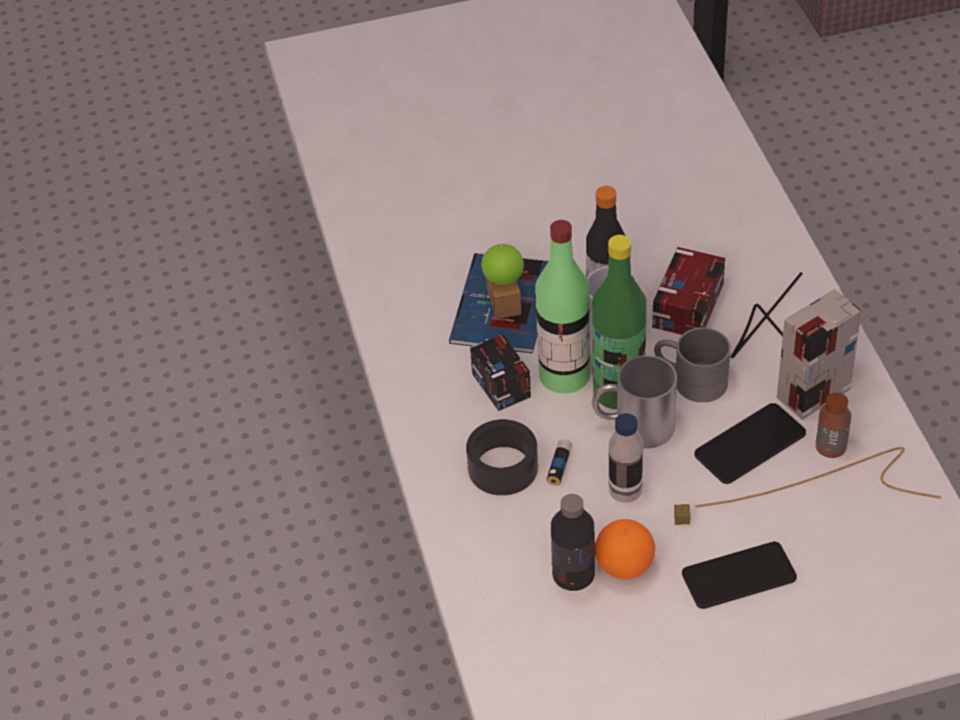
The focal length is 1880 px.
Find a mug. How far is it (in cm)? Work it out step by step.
Location: (700, 363)
Opposite edges: (686, 332), (710, 401)
Size in pixels = sqrt((710 - 686)**2 + (401 - 332)**2) = 73 px
Physical size ~ 10.6 cm
Depth = focal length * physical size / size in pixels = 1880 * 10.6 / 73 = 273.0 cm
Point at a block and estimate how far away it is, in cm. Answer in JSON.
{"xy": [682, 514], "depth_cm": 256.7}
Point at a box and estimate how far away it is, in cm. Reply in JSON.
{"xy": [504, 299], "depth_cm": 281.9}
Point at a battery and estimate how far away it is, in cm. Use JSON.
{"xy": [559, 462], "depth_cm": 264.0}
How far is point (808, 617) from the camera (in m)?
2.469
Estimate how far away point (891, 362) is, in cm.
356.3
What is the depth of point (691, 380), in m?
2.700
